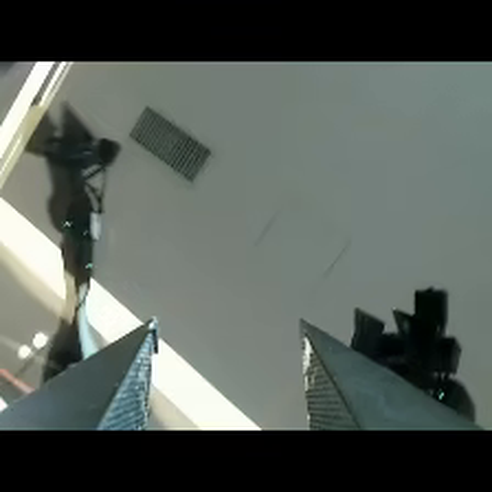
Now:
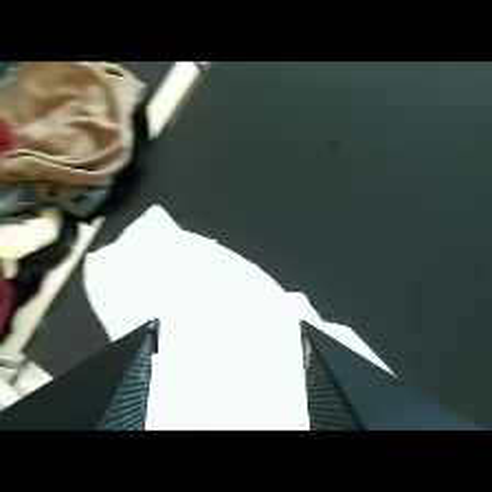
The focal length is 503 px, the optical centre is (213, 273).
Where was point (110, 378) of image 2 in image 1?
on the gripper
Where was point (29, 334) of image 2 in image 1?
out of view
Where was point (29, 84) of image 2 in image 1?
out of view
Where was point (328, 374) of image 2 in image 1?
on the gripper
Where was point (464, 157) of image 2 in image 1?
out of view
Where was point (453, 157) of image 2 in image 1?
out of view
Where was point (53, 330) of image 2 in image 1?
out of view
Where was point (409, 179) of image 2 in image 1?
out of view
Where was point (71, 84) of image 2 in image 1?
out of view
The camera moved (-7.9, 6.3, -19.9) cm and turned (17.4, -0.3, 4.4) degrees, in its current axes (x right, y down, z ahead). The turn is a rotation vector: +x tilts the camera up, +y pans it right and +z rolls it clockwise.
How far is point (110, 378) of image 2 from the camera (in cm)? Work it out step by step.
Same point in image 1: it moves with the camera, so can't triangulate
Depth by eye ≈ 12.2 cm
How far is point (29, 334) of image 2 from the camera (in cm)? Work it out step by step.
Same point in image 1: out of view, so can't triangulate
Depth by eye ≈ 77.2 cm
